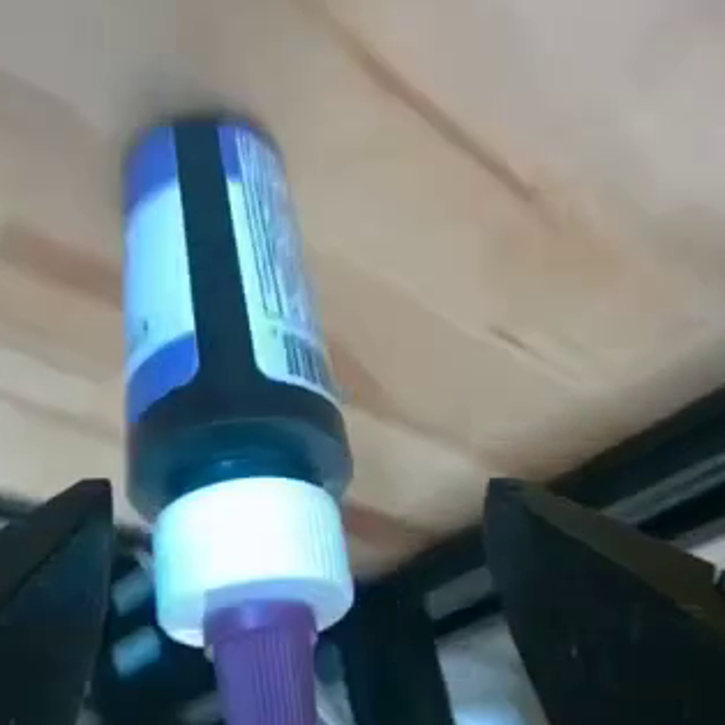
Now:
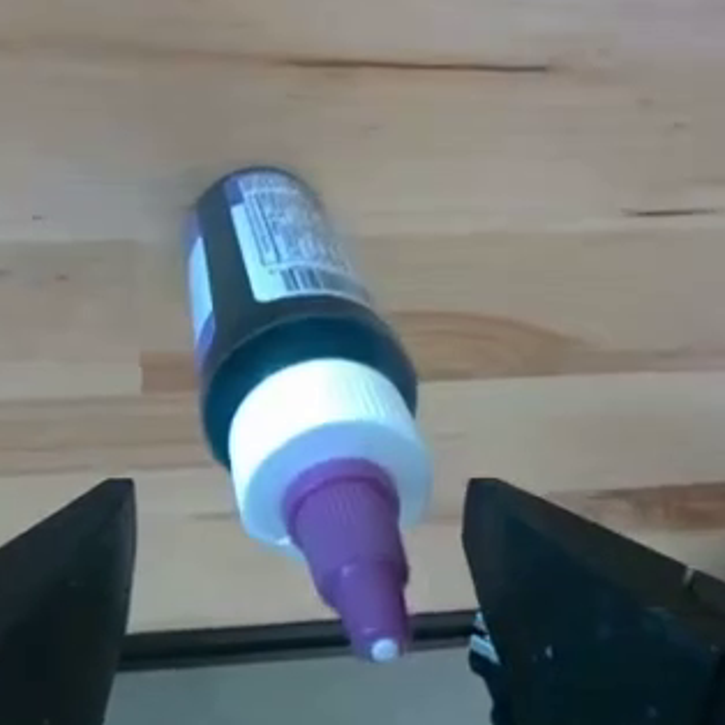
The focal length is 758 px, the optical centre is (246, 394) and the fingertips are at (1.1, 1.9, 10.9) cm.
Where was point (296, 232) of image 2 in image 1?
[293, 271]
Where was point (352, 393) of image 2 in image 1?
[312, 540]
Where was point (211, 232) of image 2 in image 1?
[197, 197]
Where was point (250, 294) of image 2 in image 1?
[251, 354]
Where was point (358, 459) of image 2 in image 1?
[296, 603]
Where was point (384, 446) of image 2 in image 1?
[321, 593]
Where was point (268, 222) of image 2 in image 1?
[268, 239]
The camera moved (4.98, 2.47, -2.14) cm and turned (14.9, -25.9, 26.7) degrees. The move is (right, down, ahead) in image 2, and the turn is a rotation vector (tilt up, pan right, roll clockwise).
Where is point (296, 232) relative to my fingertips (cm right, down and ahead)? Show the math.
Match in image 1: (293, 271)
Lens distortion: small
Without the rotation = (293, 271) rotated by (-14.9, 25.9, -26.7) degrees = (635, 367)
Shift in x = 635 - 296 = 339 px
Pixels from centre = 635 - 246 = 389 px
Depth = (focal length · move right - pixels from centre · move ahead) / shift = (758 · 4.98 - 389 · (-2.14)) / 339 = (3774.84 - (-832.46)) / 339 = 4607.3 / 339 = 13.6 cm
Right of the camera = (x - centre x) · depth / focal length = (296 - 246) · 13.6 / 758 = 0.9 cm
Down from the camera = (y - centre y) · depth / focal length = (232 - 394) · 13.6 / 758 = -2.9 cm
From the fingertips = (right, down, depth) - fingertips = (0.9, -2.9, 13.6) - (1.1, 1.9, 10.9) = (-0.2, -4.8, 2.7) cm
Would the fingertips close on that exact spot? no
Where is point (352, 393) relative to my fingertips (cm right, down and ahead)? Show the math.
Match in image 1: (312, 540)
Lens distortion: small
Without the rotation = (312, 540) rotated by (-14.9, 25.9, -26.7) degrees = (850, 651)
Shift in x = 850 - 352 = 498 px
Pixels from centre = 850 - 246 = 604 px
Depth = (focal length · move right - pixels from centre · move ahead) / shift = (758 · 4.98 - 604 · (-2.14)) / 498 = (3774.84 - (-1292.56)) / 498 = 5067.4 / 498 = 10.2 cm
Right of the camera = (x - centre x) · depth / focal length = (352 - 246) · 10.2 / 758 = 1.4 cm
Down from the camera = (y - centre y) · depth / focal length = (393 - 394) · 10.2 / 758 = 0.0 cm
From the fingertips = (right, down, depth) - fingertips = (1.4, 0.0, 10.2) - (1.1, 1.9, 10.9) = (0.3, -1.9, -0.7) cm
Would the fingertips close on that exact spot? no
